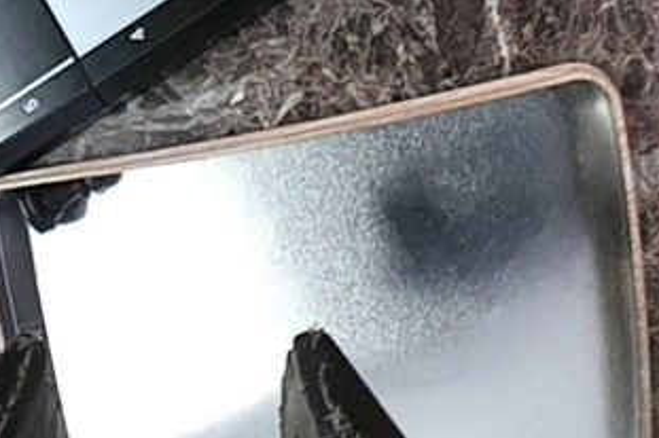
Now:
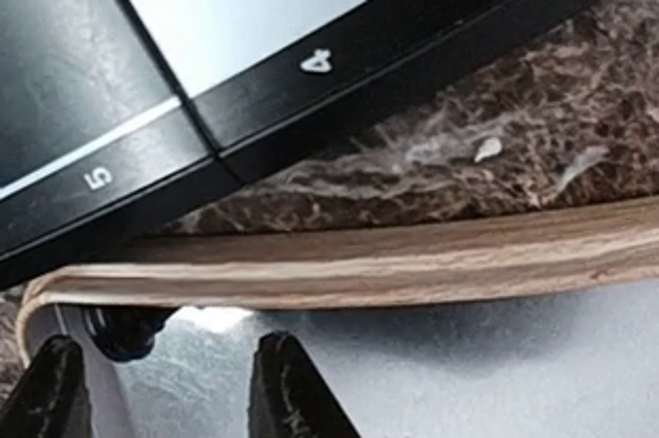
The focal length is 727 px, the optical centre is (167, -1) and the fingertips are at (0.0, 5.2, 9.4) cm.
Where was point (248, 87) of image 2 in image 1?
[106, 51]
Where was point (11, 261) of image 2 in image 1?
out of view
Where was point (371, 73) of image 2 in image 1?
[163, 37]
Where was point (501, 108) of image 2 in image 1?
[241, 74]
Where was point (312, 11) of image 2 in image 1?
[135, 12]
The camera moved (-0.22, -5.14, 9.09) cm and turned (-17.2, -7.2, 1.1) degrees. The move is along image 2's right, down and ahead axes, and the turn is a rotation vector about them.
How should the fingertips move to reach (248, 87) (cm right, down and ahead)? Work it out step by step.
In image 1: (106, 51)
Lens distortion: small
With the camera's turn undone = (106, 51) rotated by (17.2, 7.2, -1.1) degrees = (197, -170)
Disparity in y = -170 - 87 = -257 px
Pixels from centre = -170 - (-1) = -169 px
Depth = (focal length * move down - pixels from centre * move ahead) / disparity = (727 * (-5.14) - (-169) * 9.09) / (-257) = (-3736.78 - (-1536.21)) / (-257) = -2200.57 / (-257) = 8.6 cm
Right of the camera = (x - centre x) * depth / focal length = (248 - 167) * 8.6 / 727 = 1.0 cm
Down from the camera = (y - centre y) * depth / focal length = (87 - (-1)) * 8.6 / 727 = 1.0 cm
Offset = (right, down, depth) - fingertips = (1.0, 1.0, 8.6) - (0.0, 5.2, 9.4) = (1.0, -4.2, -0.8) cm
Is that point where the fingertips would close? no
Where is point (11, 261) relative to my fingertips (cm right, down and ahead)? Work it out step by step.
In image 1: out of view, so can't triangulate
Depth: about 10.2 cm
Right of the camera: about -2.3 cm
Down from the camera: about 3.9 cm
Offset = (right, down, depth) - fingertips = (-2.3, 3.9, 10.2) - (0.0, 5.2, 9.4) = (-2.3, -1.3, 0.8) cm
Is that point where the fingertips would close? maybe
